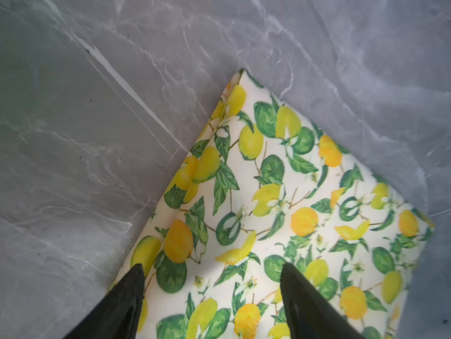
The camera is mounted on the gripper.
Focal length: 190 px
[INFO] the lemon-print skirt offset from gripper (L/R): 4.0 cm to the right
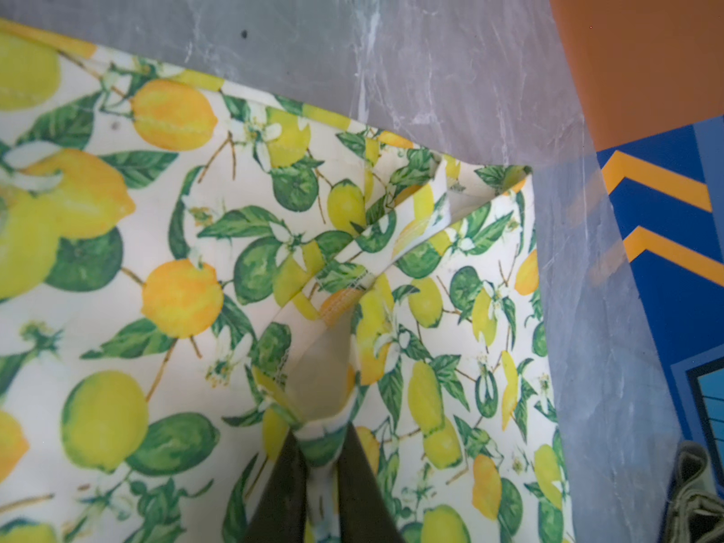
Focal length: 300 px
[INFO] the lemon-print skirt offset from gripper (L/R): 5.2 cm to the left
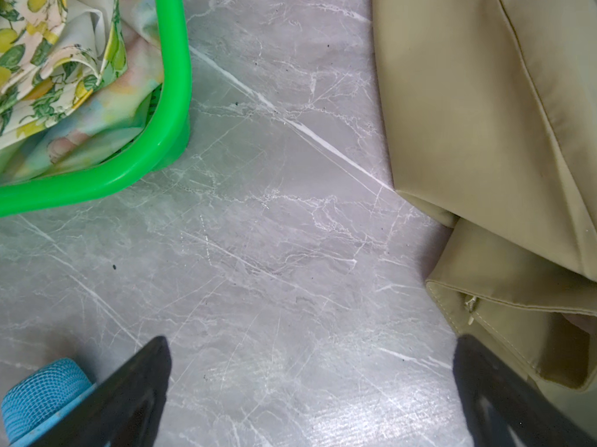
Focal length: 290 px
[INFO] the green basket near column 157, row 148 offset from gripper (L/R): 8.8 cm to the left
